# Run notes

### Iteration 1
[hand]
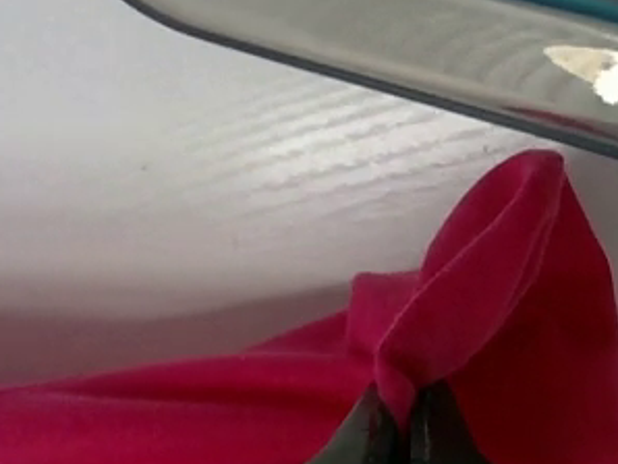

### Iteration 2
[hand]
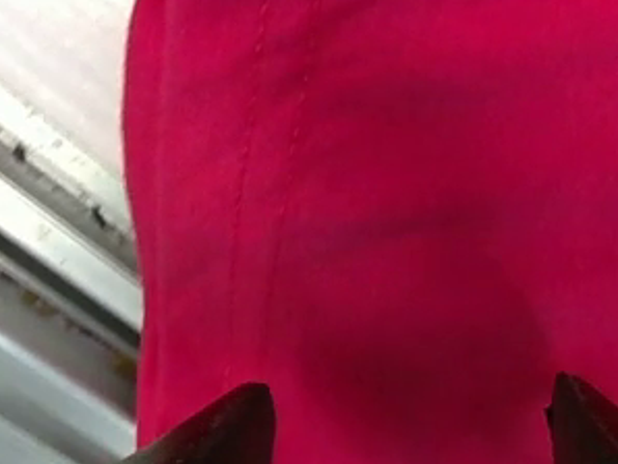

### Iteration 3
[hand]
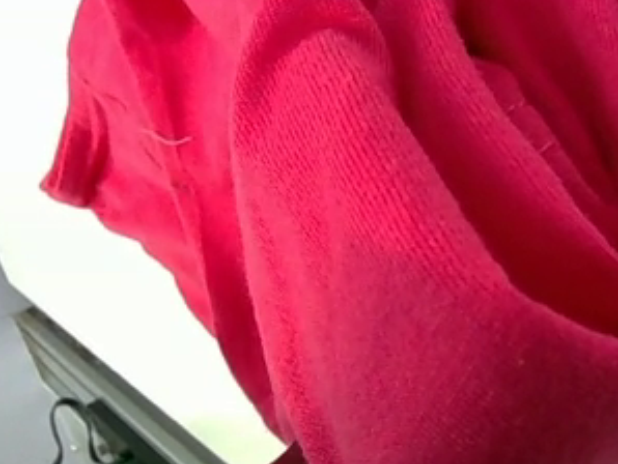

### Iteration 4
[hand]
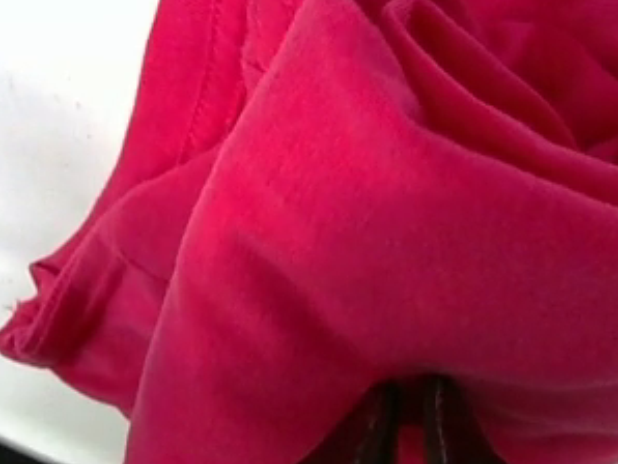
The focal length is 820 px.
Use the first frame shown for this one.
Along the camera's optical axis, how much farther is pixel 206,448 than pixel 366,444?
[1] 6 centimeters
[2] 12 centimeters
1
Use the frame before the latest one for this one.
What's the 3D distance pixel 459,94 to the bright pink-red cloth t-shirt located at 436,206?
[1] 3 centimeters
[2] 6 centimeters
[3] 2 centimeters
3
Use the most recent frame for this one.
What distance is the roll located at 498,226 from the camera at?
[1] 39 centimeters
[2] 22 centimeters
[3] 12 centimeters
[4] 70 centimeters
3
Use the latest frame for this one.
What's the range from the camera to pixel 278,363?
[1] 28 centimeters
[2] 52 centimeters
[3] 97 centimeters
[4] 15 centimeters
4
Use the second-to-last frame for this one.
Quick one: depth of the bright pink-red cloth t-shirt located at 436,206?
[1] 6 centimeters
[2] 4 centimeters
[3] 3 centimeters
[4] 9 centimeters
4
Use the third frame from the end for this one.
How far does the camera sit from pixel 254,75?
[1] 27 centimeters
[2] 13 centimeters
2
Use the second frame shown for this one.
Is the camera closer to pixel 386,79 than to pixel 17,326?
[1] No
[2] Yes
2
